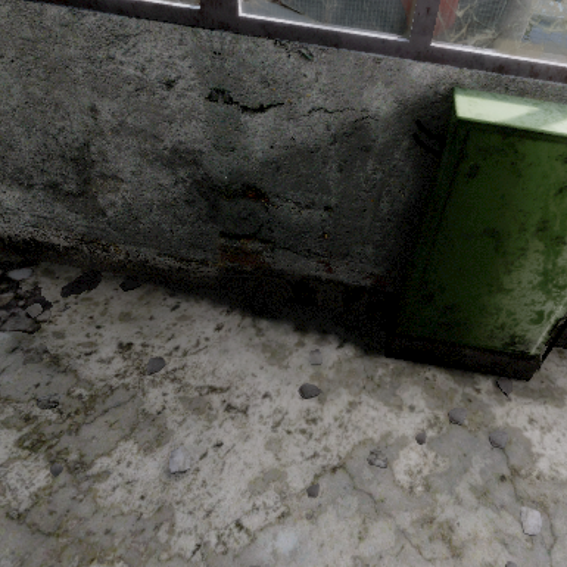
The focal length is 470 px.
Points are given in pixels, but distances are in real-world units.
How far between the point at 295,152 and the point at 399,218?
1.05 meters

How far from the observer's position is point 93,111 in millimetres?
3942

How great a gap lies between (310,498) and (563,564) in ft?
6.23

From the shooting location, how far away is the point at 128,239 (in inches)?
192

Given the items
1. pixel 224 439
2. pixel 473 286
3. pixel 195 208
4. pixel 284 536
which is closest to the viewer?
pixel 284 536

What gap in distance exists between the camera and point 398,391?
4268 mm

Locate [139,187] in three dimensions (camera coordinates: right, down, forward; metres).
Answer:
(-1.25, -0.86, 4.39)

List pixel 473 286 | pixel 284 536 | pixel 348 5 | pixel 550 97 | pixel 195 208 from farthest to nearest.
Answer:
pixel 348 5 > pixel 195 208 > pixel 473 286 > pixel 284 536 > pixel 550 97

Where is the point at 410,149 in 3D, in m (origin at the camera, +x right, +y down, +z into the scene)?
(0.99, -1.04, 3.51)

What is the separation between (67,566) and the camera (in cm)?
336

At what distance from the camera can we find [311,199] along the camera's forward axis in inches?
159

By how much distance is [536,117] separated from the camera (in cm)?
281

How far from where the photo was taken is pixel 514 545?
132 inches

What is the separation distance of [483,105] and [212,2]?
1.93 meters

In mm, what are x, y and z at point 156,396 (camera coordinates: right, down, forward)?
(-1047, 961, 4238)

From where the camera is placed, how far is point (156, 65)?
11.6 feet

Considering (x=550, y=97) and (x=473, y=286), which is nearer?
(x=550, y=97)

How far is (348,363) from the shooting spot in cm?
448

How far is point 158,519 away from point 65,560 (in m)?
0.59

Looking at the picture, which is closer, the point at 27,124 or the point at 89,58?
the point at 89,58

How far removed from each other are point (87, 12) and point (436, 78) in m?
2.45

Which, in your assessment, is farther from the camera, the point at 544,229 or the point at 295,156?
the point at 295,156

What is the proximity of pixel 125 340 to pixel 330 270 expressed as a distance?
203 cm
